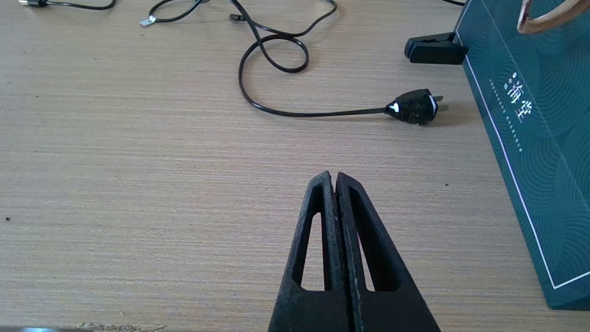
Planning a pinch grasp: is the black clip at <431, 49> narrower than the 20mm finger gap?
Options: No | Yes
No
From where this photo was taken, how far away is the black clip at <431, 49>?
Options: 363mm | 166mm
363mm
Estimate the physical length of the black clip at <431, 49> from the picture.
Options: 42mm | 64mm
64mm
